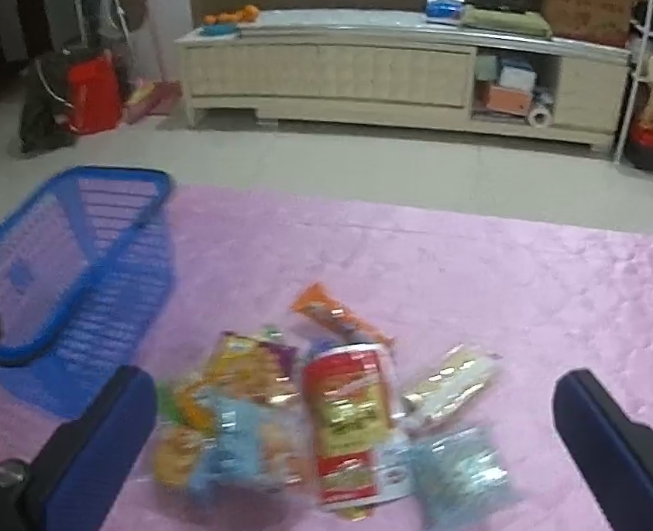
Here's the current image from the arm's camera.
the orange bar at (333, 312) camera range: 46 cm
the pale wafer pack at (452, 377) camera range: 41 cm
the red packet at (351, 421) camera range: 38 cm
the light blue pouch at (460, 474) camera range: 31 cm
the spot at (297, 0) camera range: 182 cm
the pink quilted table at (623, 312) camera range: 46 cm
